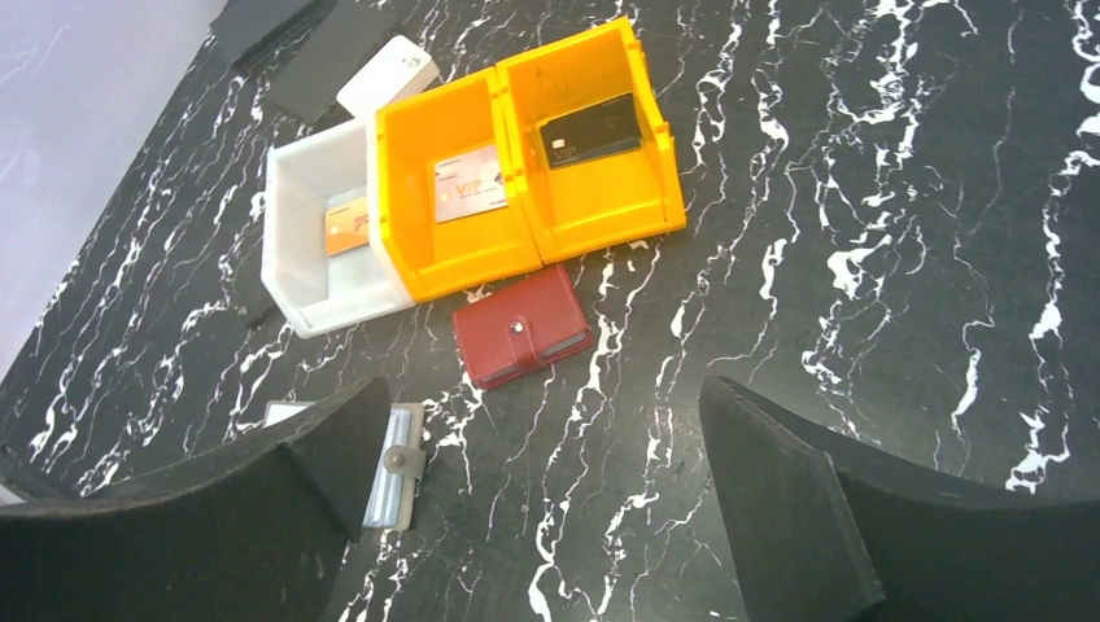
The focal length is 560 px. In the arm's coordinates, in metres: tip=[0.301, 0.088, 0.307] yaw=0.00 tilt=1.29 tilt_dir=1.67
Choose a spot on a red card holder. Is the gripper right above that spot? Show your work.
Red card holder: at (520, 329)
Going straight down, the gripper lands at: (668, 491)
Offset right in the image ≈ -0.103 m
Offset up in the image ≈ 0.126 m
Image right, in the arm's axes = (cos(yaw), sin(yaw)) = (cos(0.00), sin(0.00)) = (1.000, 0.000)
Image up, in the arm's axes = (-sin(yaw), cos(yaw)) = (0.000, 1.000)
Move = offset right * image right + offset up * image up = -0.103 * (1.000, 0.000) + 0.126 * (0.000, 1.000) = (-0.103, 0.126) m
Target = tip + move = (0.301, 0.088) + (-0.103, 0.126) = (0.198, 0.214) m
Length of the move = sqrt((-0.103)^2 + 0.126^2) = 0.163 m
Lined up (within 0.02 m)? 0.163 >= 0.02, so no
